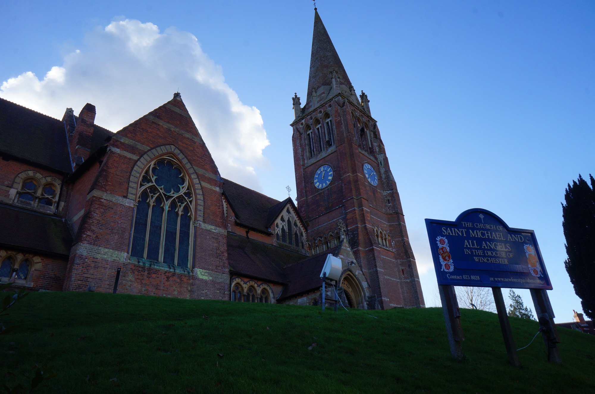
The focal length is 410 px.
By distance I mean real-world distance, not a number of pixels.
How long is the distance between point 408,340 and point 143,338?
720 centimetres

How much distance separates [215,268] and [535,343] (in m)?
12.8

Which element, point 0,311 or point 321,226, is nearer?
point 0,311

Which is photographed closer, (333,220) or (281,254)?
(281,254)

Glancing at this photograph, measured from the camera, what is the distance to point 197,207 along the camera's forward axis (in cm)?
1912

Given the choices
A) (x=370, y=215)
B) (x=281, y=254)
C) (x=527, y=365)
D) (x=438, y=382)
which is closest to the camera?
(x=438, y=382)

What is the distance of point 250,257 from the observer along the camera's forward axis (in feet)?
76.9

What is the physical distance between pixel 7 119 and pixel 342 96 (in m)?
27.3

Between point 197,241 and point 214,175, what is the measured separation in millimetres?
3819

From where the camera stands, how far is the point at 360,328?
40.7ft

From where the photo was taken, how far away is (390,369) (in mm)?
8906

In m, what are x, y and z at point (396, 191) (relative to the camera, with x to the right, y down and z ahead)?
(9.11, -0.52, 37.50)

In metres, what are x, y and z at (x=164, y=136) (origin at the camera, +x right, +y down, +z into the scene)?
(-6.26, -2.84, 19.19)

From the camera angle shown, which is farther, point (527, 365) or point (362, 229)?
point (362, 229)

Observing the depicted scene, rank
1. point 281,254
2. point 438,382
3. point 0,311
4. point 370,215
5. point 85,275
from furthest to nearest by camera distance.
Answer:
point 370,215 → point 281,254 → point 85,275 → point 438,382 → point 0,311

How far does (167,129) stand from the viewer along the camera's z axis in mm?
19484

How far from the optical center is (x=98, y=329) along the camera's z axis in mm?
9742

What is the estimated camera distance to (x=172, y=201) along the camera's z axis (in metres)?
18.5

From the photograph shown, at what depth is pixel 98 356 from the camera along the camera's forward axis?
7.90 meters

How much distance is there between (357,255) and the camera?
99.4ft

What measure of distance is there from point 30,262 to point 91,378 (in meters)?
9.46

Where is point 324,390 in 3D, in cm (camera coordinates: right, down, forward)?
(47, 338, 711)

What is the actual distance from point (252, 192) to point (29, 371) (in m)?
27.0
